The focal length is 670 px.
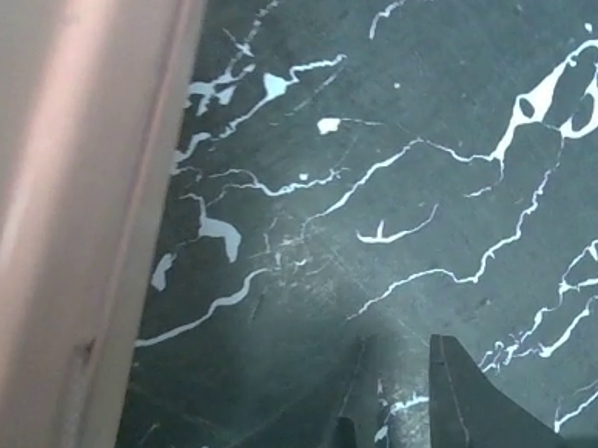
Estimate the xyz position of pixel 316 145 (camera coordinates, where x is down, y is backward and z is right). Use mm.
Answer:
(-25, -215, 6)

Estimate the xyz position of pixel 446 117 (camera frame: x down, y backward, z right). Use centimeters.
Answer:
(-3.5, -21.6, 4.8)

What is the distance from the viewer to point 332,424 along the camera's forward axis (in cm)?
9.2

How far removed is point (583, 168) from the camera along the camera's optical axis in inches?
8.35

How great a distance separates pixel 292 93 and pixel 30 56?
0.079 metres

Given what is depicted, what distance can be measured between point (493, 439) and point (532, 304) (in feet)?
0.443

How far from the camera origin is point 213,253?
0.211 metres

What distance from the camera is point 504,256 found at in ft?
0.683

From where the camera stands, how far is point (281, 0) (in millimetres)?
223

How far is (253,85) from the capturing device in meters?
0.219

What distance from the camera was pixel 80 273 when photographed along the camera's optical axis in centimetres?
21.3

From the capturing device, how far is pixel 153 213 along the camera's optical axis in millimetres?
212

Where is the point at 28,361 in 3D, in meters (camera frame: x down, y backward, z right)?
(0.041, -0.209, -0.078)

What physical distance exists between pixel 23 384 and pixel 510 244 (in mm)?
153

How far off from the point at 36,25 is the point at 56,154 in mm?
40

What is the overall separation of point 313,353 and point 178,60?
0.100 m

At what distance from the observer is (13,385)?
0.683 feet

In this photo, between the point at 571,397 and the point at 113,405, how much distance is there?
140 millimetres
